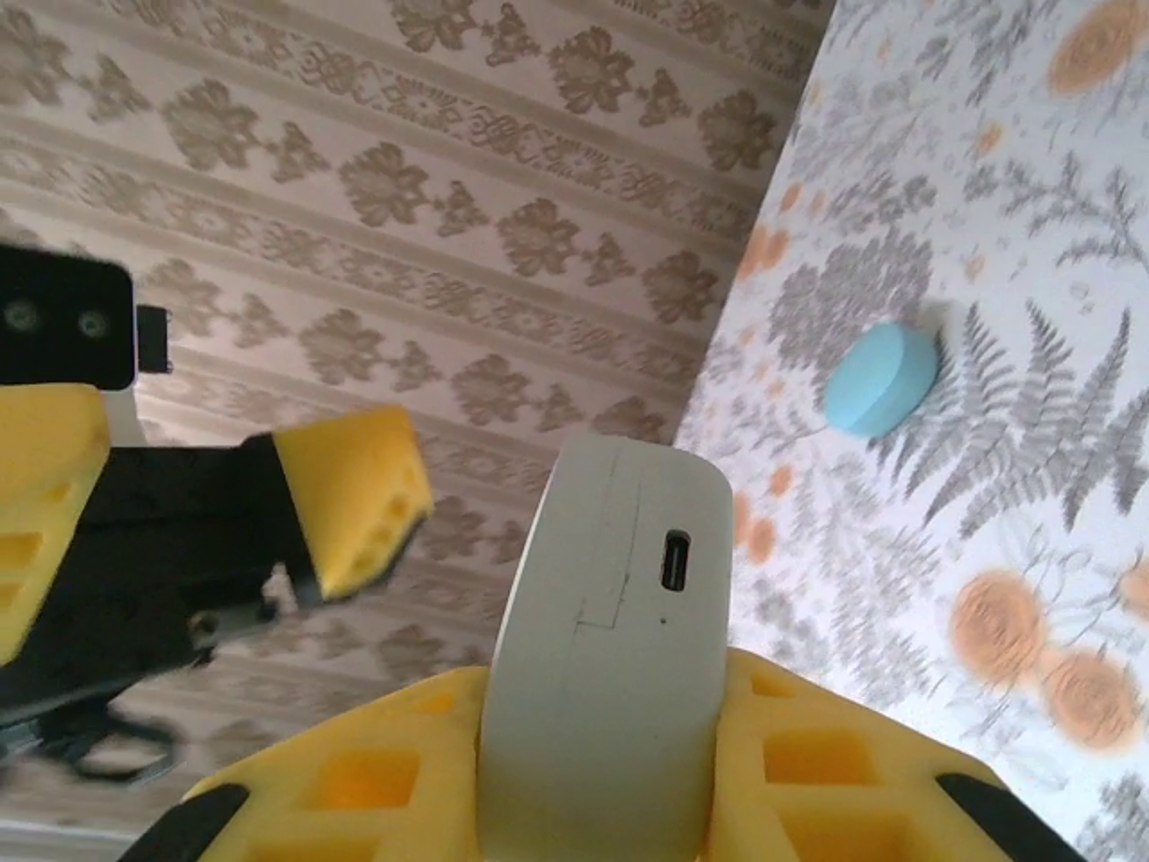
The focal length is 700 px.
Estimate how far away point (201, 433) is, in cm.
61.0
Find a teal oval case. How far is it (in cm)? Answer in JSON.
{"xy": [884, 376], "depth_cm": 31.9}
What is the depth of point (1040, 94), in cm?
30.6
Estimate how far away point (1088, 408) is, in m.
0.245
